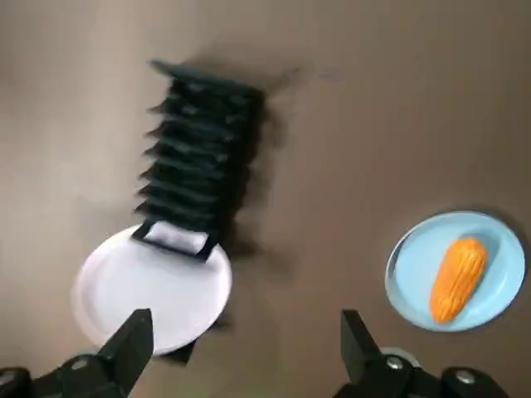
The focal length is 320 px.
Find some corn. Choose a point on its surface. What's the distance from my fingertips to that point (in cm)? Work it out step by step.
Where the fingertips would meet: at (249, 312), depth ≈ 15.6 cm
Corn: at (461, 269), depth ≈ 42.2 cm
Forward = object depth - fingertip depth = 42.2 - 15.6 = 26.6 cm
Right of the fingertips ≈ 26.7 cm
Down from the fingertips ≈ 3.7 cm
Distance = sqrt(forward^2 + right^2 + down^2) = sqrt(26.6^2 + 26.7^2 + 3.7^2) = 37.9 cm
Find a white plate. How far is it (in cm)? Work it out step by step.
Position in the image: (128, 275)
Opposite edges: (77, 275), (222, 311)
Apparent size = sqrt((222 - 77)^2 + (311 - 275)^2) = 149 px
Physical size ≈ 18.3 cm
Distance from the camera = focal length * physical size / apparent size = 320 * 18.3 / 149 = 39.3 cm
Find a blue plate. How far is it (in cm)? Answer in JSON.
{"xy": [416, 259], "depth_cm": 46.3}
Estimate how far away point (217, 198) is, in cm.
43.0
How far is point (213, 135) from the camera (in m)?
0.41
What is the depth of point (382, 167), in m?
0.43
